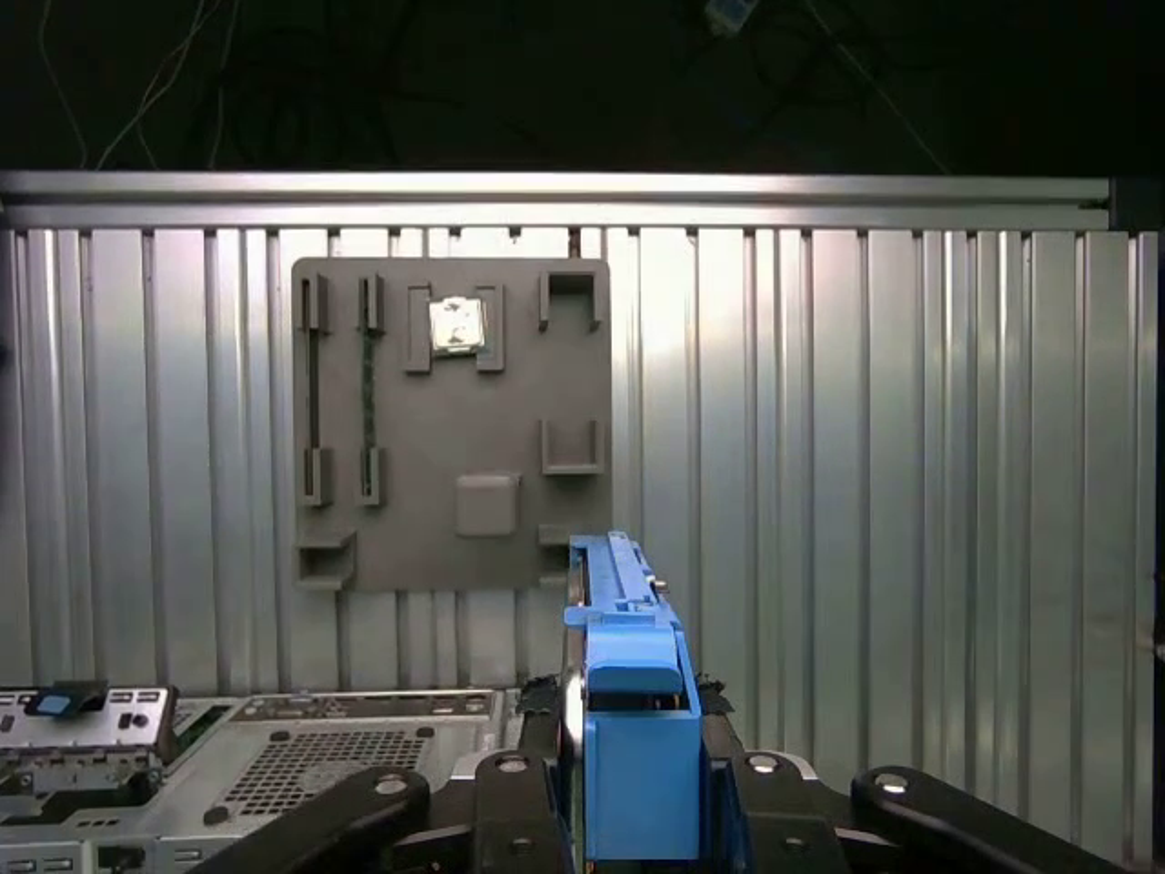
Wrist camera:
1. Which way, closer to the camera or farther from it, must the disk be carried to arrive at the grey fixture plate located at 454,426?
Farther.
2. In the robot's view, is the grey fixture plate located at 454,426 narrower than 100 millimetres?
No.
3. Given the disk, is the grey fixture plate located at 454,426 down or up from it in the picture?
Up.
